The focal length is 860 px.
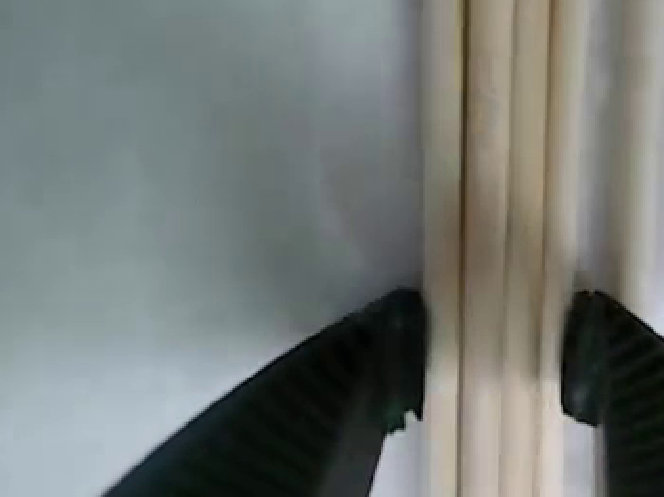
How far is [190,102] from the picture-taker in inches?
4.95

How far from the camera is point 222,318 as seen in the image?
0.14 meters

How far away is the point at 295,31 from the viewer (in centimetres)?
12.3

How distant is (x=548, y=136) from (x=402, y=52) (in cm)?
2.6

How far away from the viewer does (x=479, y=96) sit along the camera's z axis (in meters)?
0.13

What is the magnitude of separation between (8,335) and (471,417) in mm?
70

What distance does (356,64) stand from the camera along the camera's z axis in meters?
0.12

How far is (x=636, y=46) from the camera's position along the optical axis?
0.12m

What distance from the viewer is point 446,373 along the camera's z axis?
0.455 ft

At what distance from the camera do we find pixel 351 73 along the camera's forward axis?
0.413 ft

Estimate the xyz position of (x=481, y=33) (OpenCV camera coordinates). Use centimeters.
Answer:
(2.2, -3.1, 12.3)

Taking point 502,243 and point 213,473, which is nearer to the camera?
point 213,473

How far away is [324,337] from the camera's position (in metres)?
0.12

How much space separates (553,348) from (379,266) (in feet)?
0.10

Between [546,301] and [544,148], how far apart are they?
0.97 inches

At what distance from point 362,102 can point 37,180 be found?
4.7 cm

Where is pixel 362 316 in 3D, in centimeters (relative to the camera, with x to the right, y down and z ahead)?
(0.4, 1.0, 12.3)

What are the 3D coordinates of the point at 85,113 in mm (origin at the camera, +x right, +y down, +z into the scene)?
(-34, -19, 126)

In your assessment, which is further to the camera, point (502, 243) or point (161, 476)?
point (502, 243)

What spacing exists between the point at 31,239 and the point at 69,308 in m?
0.01
